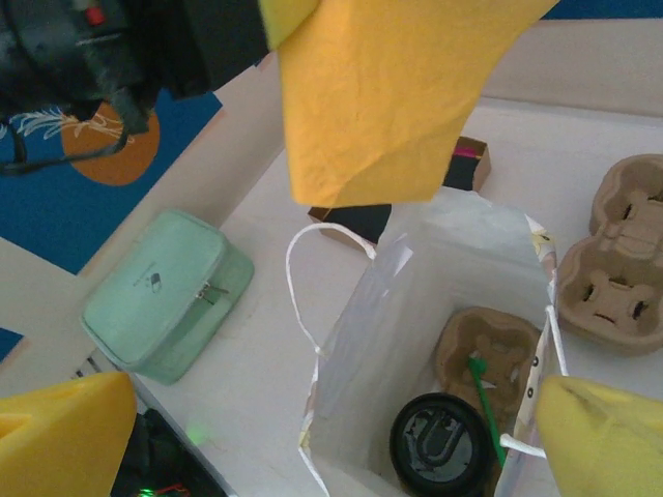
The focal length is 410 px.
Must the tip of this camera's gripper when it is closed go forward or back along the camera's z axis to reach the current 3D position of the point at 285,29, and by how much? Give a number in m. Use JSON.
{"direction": "forward", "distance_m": 0.096}

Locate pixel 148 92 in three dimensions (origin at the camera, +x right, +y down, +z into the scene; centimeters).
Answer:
(-8.3, -7.1, 18.5)

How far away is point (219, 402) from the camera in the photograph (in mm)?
606

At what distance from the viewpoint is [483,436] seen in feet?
1.12

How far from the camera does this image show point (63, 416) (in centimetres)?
7.1

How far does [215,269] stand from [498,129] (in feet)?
1.66

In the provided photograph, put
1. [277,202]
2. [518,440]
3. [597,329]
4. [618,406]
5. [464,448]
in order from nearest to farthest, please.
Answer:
[618,406] → [518,440] → [464,448] → [597,329] → [277,202]

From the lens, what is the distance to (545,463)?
1.348ft

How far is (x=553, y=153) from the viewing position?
59.1 cm

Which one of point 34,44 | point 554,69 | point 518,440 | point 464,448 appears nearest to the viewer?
point 34,44

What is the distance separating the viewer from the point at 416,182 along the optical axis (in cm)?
27.0

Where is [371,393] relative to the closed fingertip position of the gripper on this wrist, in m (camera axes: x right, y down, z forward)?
(0.036, 0.098, 0.272)

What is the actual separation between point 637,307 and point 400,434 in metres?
0.28

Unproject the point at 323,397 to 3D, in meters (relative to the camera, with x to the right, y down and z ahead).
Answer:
(-0.004, 0.104, 0.283)

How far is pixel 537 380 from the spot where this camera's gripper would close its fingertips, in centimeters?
17.5

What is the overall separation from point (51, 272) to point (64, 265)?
0.02 metres

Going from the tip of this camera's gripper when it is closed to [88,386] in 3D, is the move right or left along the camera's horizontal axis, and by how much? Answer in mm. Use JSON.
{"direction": "left", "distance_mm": 50}

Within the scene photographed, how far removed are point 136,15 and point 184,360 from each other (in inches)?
22.53

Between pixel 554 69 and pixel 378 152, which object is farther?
pixel 554 69

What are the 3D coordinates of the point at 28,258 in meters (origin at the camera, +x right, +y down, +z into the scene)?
(-0.477, 0.016, 0.638)

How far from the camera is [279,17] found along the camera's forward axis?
0.18 metres

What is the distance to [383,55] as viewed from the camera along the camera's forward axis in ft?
0.70

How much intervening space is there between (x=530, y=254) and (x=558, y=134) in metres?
0.40

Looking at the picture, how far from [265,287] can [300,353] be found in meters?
0.14

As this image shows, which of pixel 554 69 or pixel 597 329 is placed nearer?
pixel 597 329

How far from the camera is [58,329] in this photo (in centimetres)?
71.1

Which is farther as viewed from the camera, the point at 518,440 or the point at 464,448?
the point at 464,448
